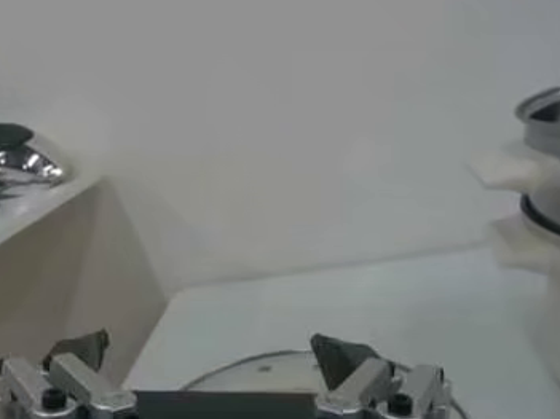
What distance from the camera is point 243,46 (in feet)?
2.31

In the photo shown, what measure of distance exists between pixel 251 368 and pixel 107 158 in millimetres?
394

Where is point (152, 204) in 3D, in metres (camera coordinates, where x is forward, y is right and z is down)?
(0.774, -0.193, -0.007)

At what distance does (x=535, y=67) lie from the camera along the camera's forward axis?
2.276ft

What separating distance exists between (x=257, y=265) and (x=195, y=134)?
0.700 feet

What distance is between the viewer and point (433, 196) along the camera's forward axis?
744mm

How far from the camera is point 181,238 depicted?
0.79 metres

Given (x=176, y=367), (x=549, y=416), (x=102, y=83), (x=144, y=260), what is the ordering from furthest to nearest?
(x=144, y=260)
(x=102, y=83)
(x=176, y=367)
(x=549, y=416)

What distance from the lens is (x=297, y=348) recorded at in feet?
1.90

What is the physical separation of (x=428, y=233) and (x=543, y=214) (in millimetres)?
365

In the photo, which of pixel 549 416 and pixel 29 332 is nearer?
pixel 549 416

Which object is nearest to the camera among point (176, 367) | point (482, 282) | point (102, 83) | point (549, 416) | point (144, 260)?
point (549, 416)

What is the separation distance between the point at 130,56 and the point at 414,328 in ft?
1.66

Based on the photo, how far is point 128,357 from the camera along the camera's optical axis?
849 millimetres

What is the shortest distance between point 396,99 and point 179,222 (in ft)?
1.14

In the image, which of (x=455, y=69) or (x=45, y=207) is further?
(x=455, y=69)

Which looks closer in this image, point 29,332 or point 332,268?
point 332,268

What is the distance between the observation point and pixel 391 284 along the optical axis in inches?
27.05

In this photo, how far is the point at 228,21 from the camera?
0.70m

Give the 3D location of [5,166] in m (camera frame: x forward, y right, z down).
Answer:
(0.681, -0.382, -0.061)

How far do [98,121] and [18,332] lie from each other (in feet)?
1.34

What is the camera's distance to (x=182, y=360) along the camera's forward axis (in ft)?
1.94

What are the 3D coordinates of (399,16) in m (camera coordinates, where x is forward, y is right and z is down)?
(0.685, 0.145, -0.240)
